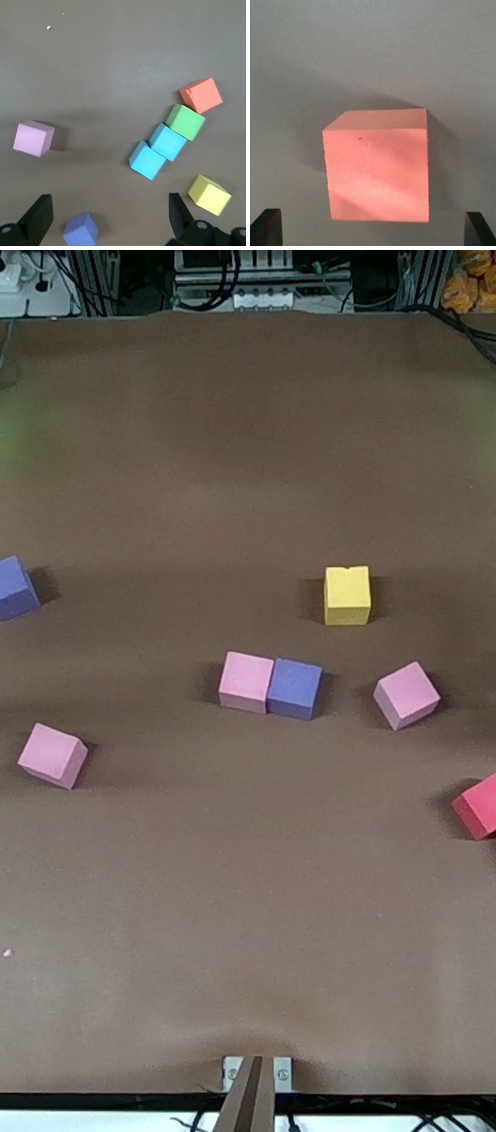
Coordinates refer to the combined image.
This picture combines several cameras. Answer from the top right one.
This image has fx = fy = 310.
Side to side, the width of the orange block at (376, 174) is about 2.4 inches.
